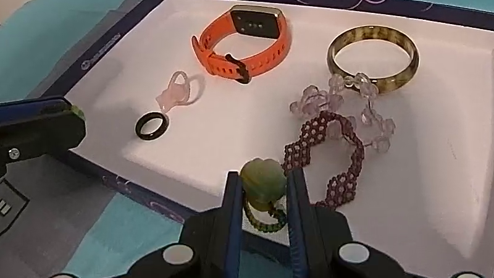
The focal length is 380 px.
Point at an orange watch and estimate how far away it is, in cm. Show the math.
Pixel: (251, 20)
Endpoints: (206, 70), (283, 16)
Span in the image = √((283 − 206)² + (70 − 16)²) = 94 px
Actual span ≈ 6.7 cm
Depth = focal length × actual span / span in the image = 380 × 6.7 / 94 = 27.1 cm
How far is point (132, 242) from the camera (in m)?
0.183
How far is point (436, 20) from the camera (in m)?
0.240
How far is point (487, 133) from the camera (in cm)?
18.7
